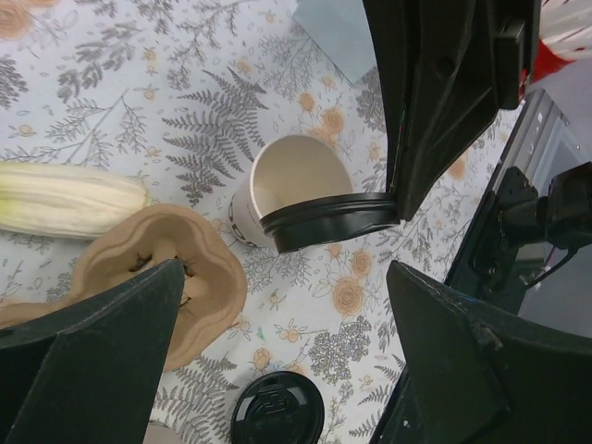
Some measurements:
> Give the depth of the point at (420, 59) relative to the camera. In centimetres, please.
Looks like 16.3 cm.
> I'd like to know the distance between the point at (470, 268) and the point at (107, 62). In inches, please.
Around 19.3 in.
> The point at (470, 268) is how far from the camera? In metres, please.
That's 0.490 m.
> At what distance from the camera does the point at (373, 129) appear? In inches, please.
Roughly 18.0 in.
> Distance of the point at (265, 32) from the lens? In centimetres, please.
Approximately 41.4 cm.
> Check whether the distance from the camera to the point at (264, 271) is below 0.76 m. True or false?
True
